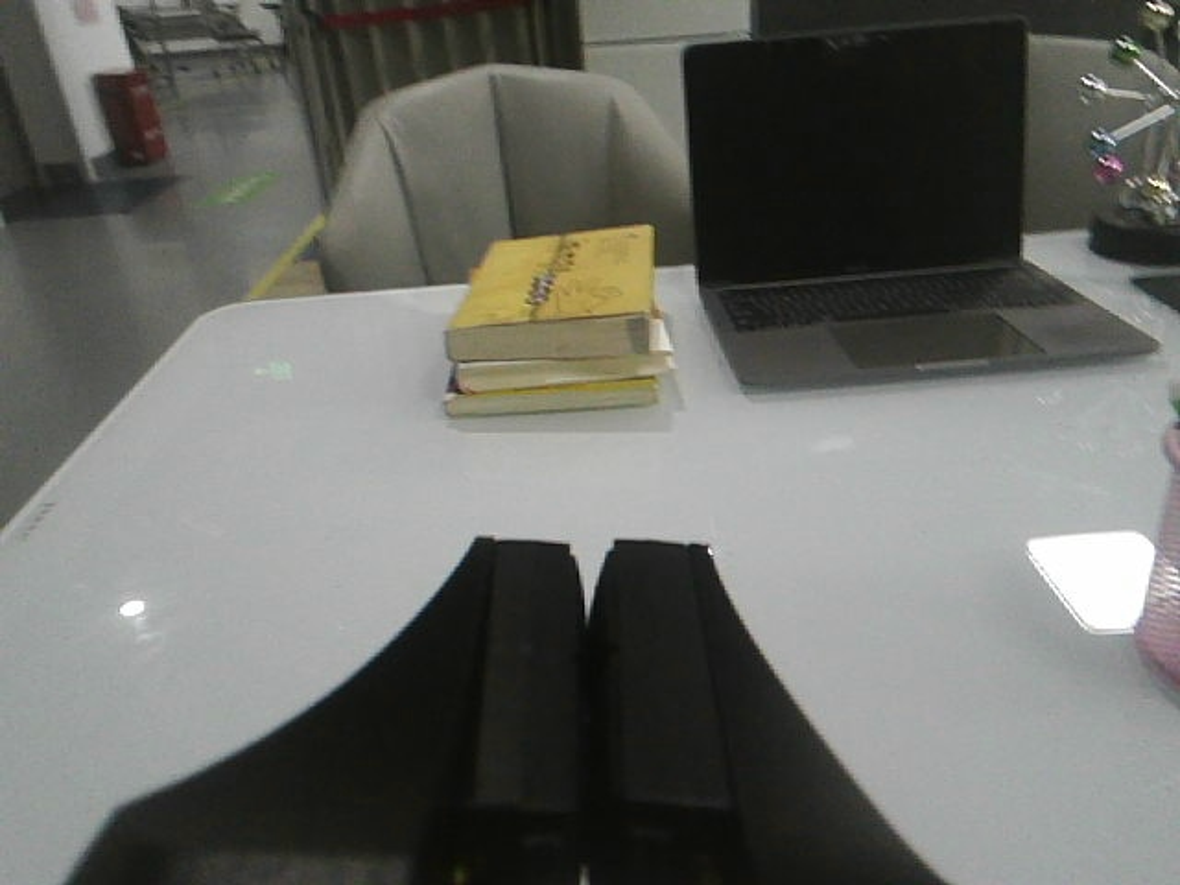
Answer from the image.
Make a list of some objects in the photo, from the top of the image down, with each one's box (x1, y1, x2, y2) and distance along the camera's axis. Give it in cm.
gray laptop: [684, 18, 1158, 387], 81.2 cm
beige armchair: [1023, 35, 1180, 232], 105.5 cm
decorative tree ornament: [1110, 35, 1141, 66], 77.3 cm
beige armchair: [319, 65, 693, 291], 112.8 cm
decorative tree ornament: [1079, 74, 1110, 105], 80.3 cm
decorative tree ornament: [1088, 127, 1117, 159], 80.4 cm
decorative tree ornament: [1093, 153, 1125, 184], 83.3 cm
decorative tree ornament: [1117, 175, 1143, 210], 86.6 cm
yellow book: [446, 225, 656, 361], 66.3 cm
yellow book: [444, 378, 658, 417], 64.2 cm

